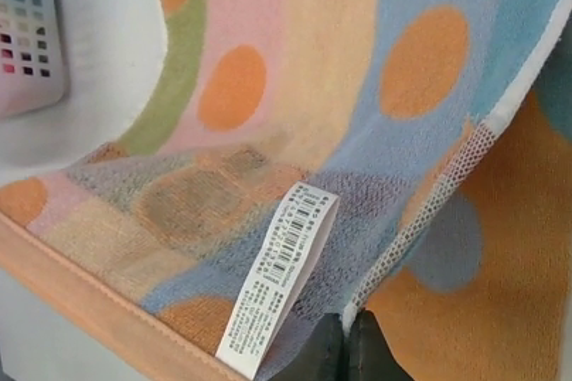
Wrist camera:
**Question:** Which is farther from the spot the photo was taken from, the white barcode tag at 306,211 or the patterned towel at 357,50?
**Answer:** The patterned towel

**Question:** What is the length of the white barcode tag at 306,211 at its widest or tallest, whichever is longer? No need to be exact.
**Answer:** 2 in

